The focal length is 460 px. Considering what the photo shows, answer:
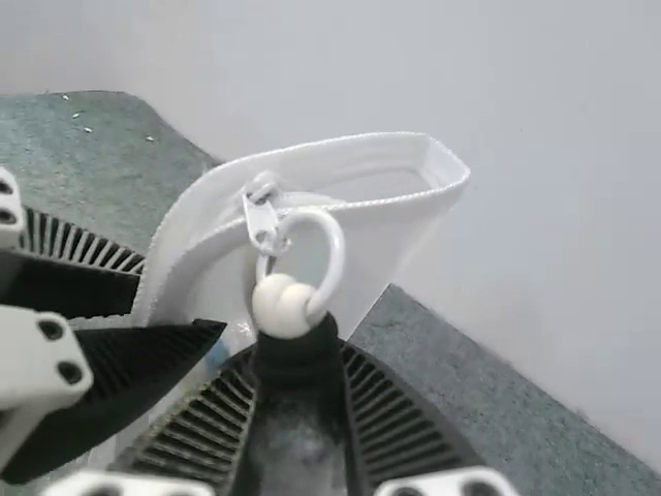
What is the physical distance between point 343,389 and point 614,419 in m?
0.390

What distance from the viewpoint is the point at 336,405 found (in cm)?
11.1

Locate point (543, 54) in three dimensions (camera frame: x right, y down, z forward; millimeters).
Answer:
(156, -149, 359)

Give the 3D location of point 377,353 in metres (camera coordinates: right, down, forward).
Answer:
(0.031, 0.089, 0.391)

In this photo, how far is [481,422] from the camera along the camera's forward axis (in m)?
0.368

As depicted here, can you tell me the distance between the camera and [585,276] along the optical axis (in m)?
0.386

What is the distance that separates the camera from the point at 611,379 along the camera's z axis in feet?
1.300

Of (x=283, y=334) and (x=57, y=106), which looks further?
(x=57, y=106)

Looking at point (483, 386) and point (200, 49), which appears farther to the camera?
point (200, 49)

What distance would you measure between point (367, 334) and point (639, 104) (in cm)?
27.1

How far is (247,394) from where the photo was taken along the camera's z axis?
110 millimetres

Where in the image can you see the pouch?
[362,196]

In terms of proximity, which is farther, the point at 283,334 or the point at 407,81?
the point at 407,81

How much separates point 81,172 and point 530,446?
480 millimetres

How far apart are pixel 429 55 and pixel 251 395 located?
374 mm

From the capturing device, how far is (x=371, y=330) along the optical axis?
1.357ft

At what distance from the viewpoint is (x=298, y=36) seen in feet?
1.561

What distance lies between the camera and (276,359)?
114 mm
